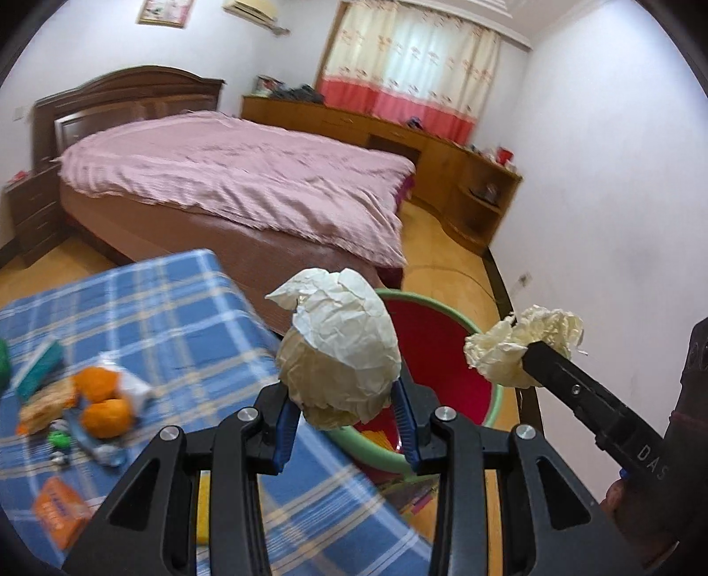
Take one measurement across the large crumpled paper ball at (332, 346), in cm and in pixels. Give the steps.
True size ≈ 3.8 cm
Edge pixels: (276, 357), (396, 334)
Apparent size = √((396 - 276)² + (357 - 334)²) = 122 px
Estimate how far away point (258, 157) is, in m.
1.110
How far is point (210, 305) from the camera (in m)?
0.306
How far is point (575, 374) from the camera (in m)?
0.093
